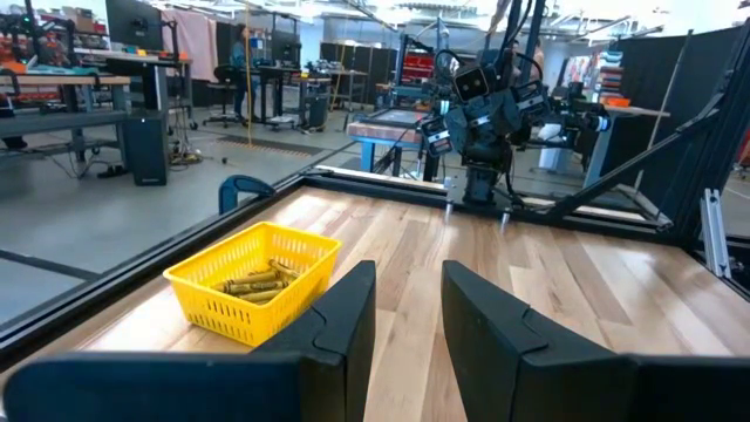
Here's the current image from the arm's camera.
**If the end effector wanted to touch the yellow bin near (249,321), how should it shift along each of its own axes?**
Left 121 mm; down 142 mm; forward 177 mm

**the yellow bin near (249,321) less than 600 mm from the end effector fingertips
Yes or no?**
Yes

